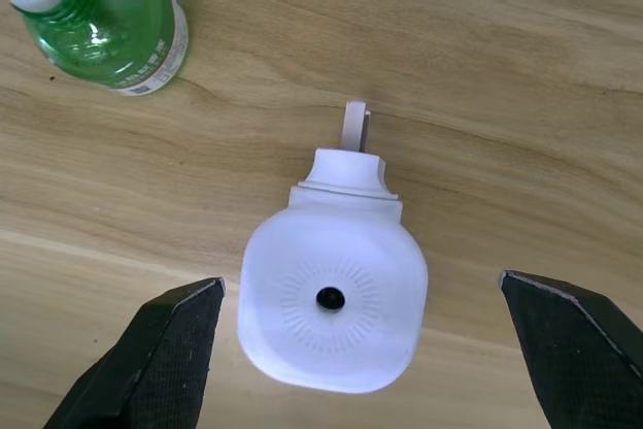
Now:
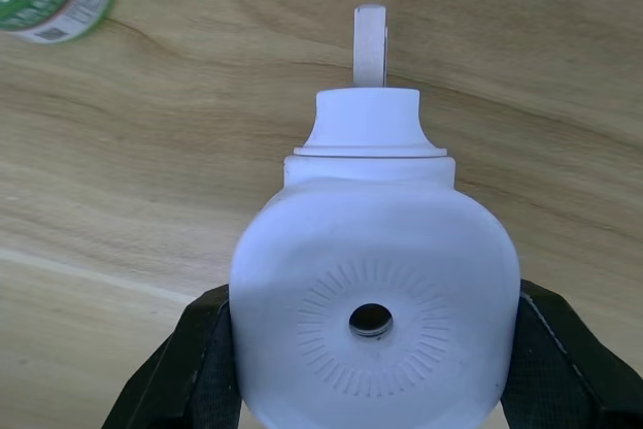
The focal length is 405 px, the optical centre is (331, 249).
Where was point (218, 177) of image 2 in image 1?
[255, 190]
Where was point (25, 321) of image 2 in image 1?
[99, 307]
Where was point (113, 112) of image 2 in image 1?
[178, 143]
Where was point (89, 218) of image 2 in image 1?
[155, 223]
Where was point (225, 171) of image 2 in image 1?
[260, 185]
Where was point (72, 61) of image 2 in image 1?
[149, 107]
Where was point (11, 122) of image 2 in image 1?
[102, 152]
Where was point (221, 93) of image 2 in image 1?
[258, 128]
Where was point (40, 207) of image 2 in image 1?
[118, 216]
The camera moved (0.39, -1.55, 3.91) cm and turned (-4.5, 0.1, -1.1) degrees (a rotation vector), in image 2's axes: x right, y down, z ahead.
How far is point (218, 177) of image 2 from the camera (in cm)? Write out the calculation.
In image 1: (255, 190)
Lens distortion: small
Without the rotation = (255, 190) rotated by (4.5, -0.1, 1.1) degrees = (255, 156)
Shift in x = 255 − 218 = 37 px
Pixels from centre = 255 − 331 = -76 px
Depth = (focal length × move right − pixels from centre × move ahead) / shift = (405 × 0.39 − (-76) × 3.91) / 37 = (157.95 − (-297.16)) / 37 = 455.11 / 37 = 12.3 cm
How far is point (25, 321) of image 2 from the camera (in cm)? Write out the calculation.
In image 1: (99, 307)
Lens distortion: small
Without the rotation = (99, 307) rotated by (4.5, -0.1, 1.1) degrees = (99, 270)
Shift in x = 99 − 25 = 74 px
Pixels from centre = 99 − 331 = -232 px
Depth = (focal length × move right − pixels from centre × move ahead) / shift = (405 × 0.39 − (-232) × 3.91) / 74 = (157.95 − (-907.12)) / 74 = 1065.07 / 74 = 14.4 cm
